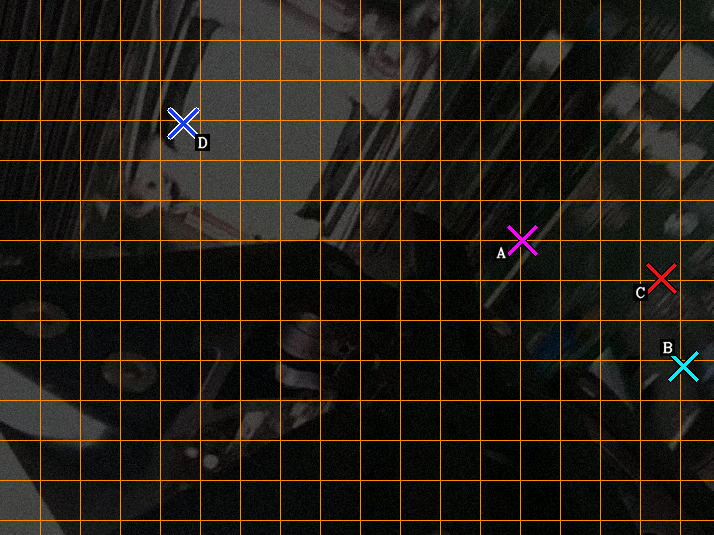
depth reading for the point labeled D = 7 inches
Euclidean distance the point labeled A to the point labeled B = 2 inches
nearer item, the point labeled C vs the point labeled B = the point labeled B
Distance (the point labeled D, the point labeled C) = 6 inches
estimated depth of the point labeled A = 7 inches
